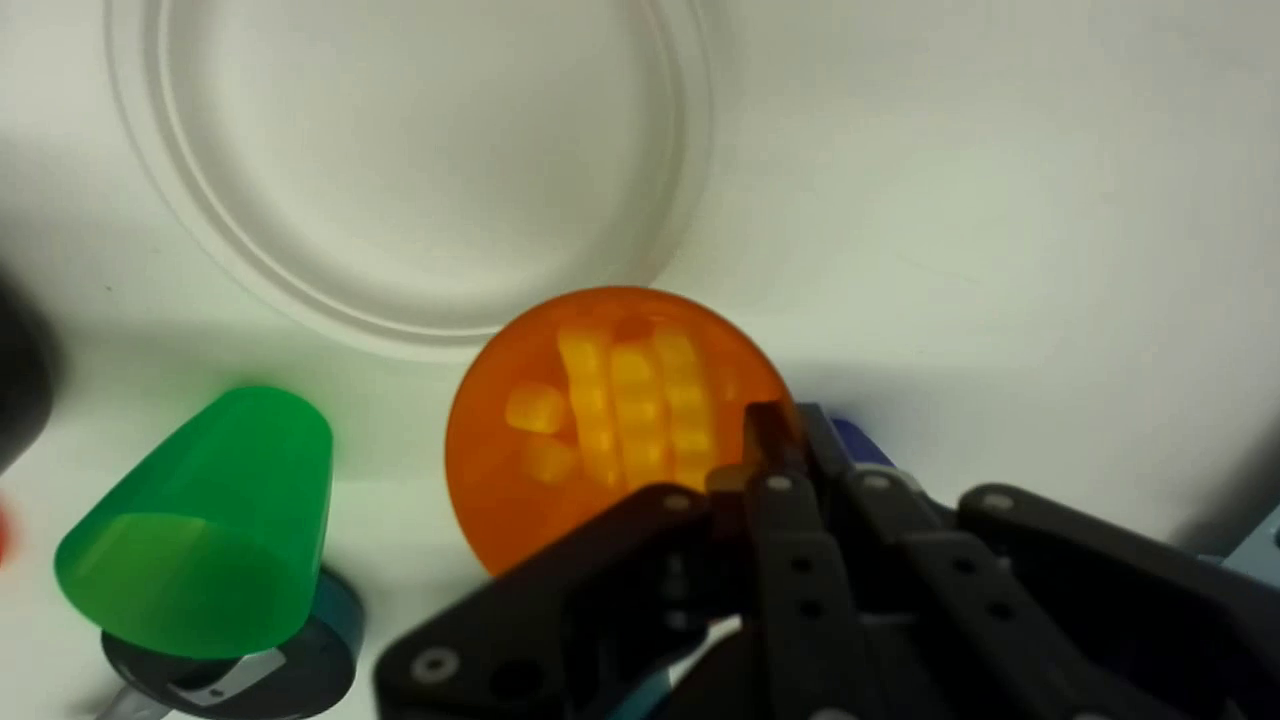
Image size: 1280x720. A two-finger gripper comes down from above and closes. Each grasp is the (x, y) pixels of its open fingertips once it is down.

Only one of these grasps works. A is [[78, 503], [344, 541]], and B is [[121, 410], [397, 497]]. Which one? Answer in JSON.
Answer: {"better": "A", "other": "slips"}

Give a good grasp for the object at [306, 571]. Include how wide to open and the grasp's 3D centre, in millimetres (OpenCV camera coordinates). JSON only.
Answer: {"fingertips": [[78, 485], [340, 570]], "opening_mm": 90, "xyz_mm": [-153, 61, 264]}

